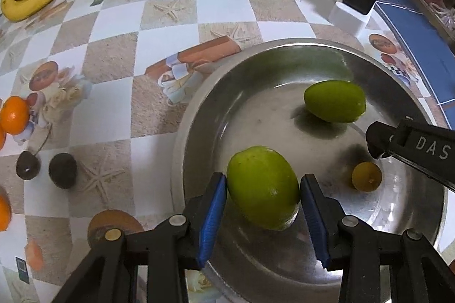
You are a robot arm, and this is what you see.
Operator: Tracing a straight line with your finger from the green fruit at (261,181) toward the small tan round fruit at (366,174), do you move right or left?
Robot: right
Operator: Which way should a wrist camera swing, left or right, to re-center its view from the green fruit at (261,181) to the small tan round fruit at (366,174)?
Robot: right
